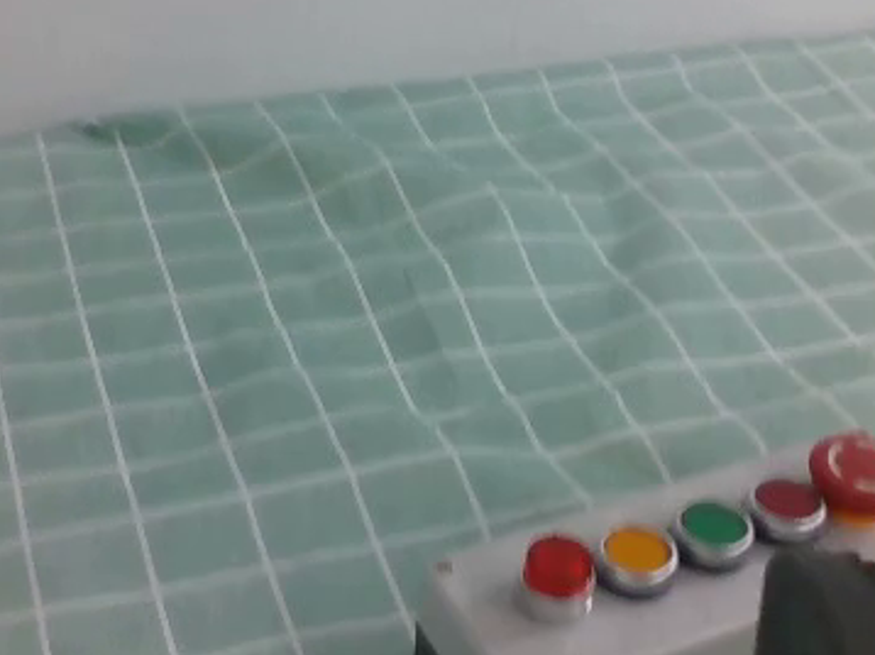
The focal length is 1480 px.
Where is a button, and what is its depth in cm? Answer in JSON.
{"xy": [636, 553], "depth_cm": 52.3}
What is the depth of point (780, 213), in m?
0.813
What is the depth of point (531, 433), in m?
0.676
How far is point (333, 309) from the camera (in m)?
0.747
